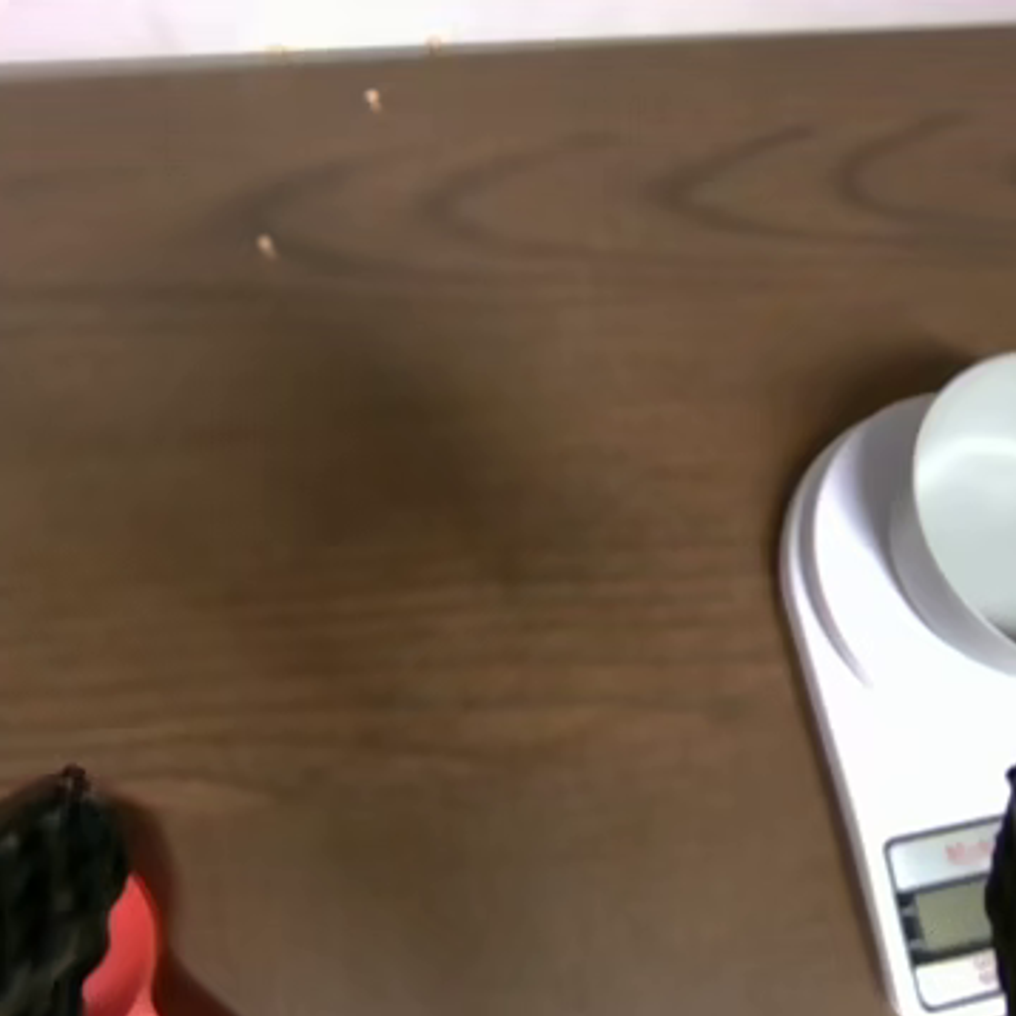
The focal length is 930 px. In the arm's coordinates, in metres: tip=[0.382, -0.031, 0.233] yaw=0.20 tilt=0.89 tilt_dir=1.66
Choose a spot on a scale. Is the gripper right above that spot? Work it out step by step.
Scale: at (932, 721)
Going straight down, the gripper lands at: (460, 903)
Error right in the image ≈ 0.164 m
Error up in the image ≈ 0.061 m
Image right, in the arm's axes = (cos(yaw), sin(yaw)) = (cos(0.20), sin(0.20)) = (0.980, 0.199)
Image up, in the arm's axes = (-sin(yaw), cos(yaw)) = (-0.199, 0.980)
Move = error right * image right + error up * image up = 0.164 * (0.980, 0.199) + 0.061 * (-0.199, 0.980) = (0.149, 0.092) m
Target = tip + move = (0.382, -0.031) + (0.149, 0.092) = (0.531, 0.061) m
Length of the move = sqrt(0.149^2 + 0.092^2) = 0.175 m
Lined up (within 0.02 m)? 0.175 >= 0.02, so no
